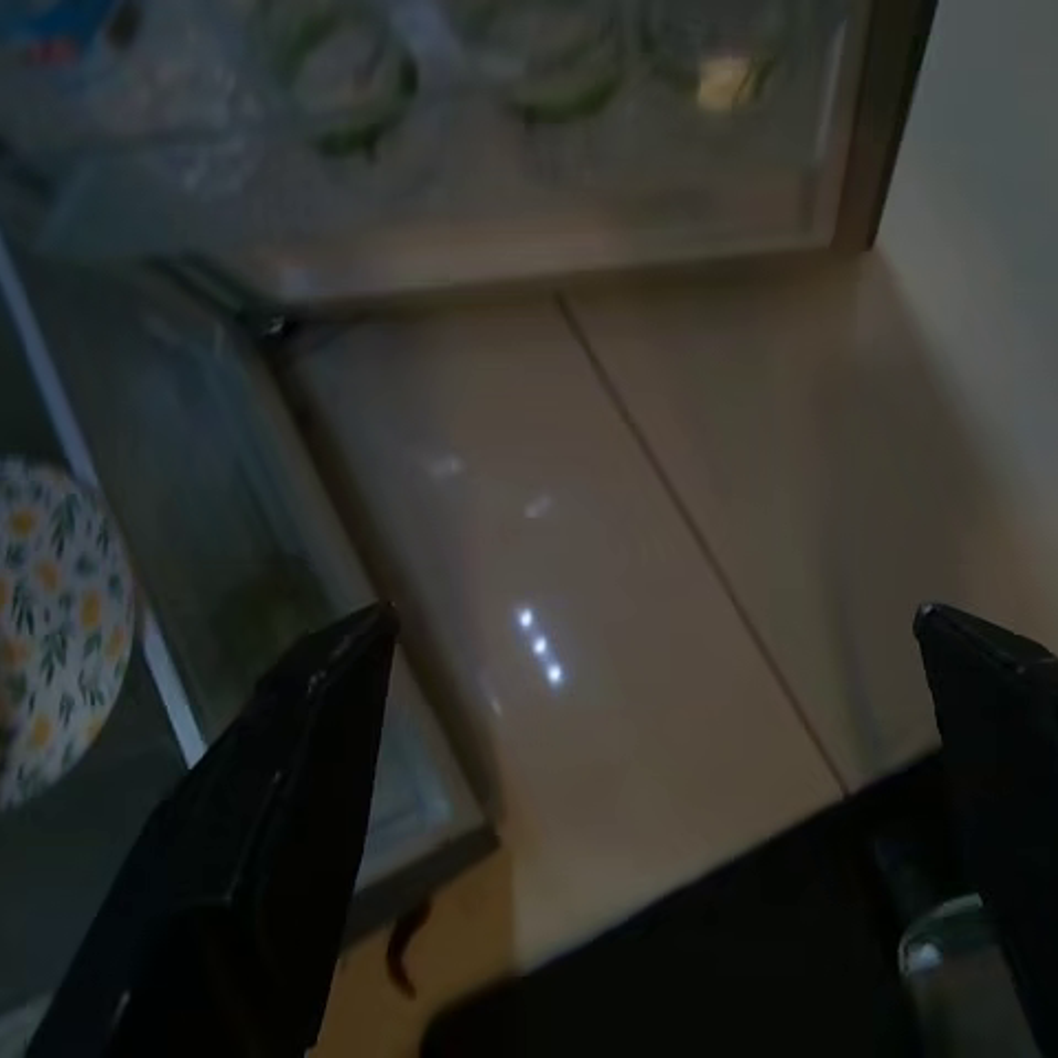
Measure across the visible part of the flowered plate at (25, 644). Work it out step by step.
Real span ≈ 18.0 cm
Opposite edges: (1, 460), (45, 788)
Apparent span = √((45 − 1)² + (788 − 460)²) = 331 px
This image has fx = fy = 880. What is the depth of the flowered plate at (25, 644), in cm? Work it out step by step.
Depth = focal length × real span / apparent span = 880 × 18.0 / 331 = 47.9 cm
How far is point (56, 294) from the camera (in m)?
0.533
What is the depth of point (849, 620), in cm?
69.7
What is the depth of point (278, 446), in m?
0.731
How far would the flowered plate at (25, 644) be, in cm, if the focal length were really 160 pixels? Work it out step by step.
Depth = focal length × real span / apparent span = 160 × 18.0 / 331 = 8.7 cm
